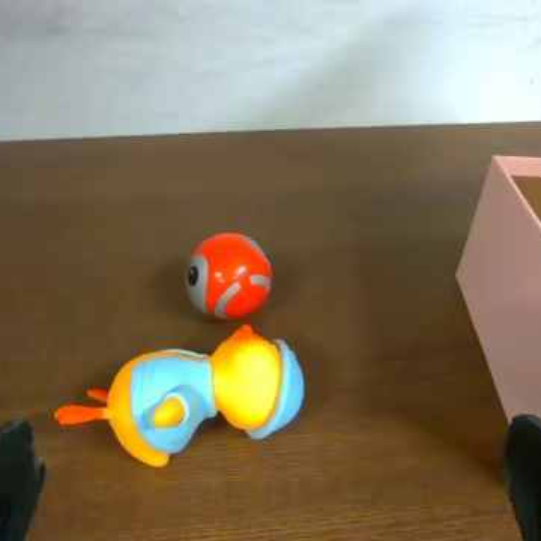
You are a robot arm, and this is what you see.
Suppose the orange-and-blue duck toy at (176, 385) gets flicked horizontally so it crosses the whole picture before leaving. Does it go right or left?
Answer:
right
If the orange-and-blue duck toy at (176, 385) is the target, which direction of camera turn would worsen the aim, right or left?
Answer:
right
